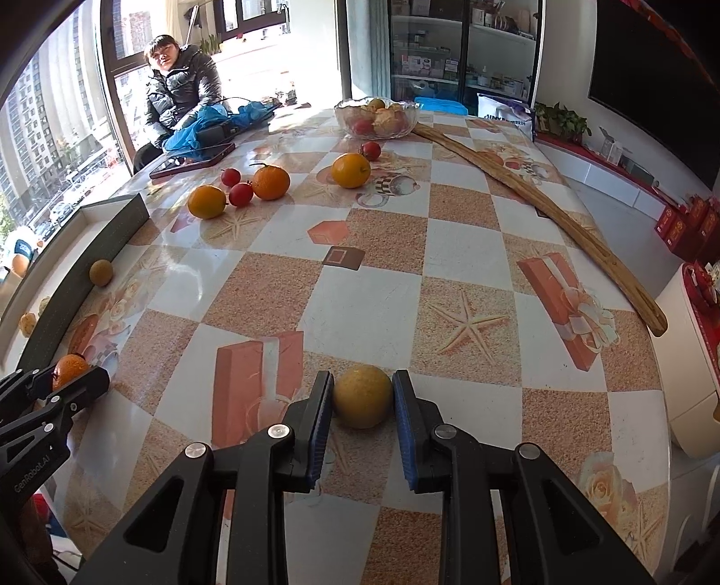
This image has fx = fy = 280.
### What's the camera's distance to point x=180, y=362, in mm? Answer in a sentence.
From the lens, point x=180, y=362 is about 135 mm away.

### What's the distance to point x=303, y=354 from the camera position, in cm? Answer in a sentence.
Point x=303, y=354 sits 13.9 cm from the camera.

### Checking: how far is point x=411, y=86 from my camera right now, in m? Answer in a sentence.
Relative to the camera, point x=411, y=86 sits at a depth of 1.329 m.

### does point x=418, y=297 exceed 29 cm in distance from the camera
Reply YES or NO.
NO.

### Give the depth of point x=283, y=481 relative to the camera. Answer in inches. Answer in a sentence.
Point x=283, y=481 lies at roughly 2.4 in from the camera.

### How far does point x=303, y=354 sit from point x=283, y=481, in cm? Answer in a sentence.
The segment joining point x=283, y=481 and point x=303, y=354 has a length of 8.2 cm.

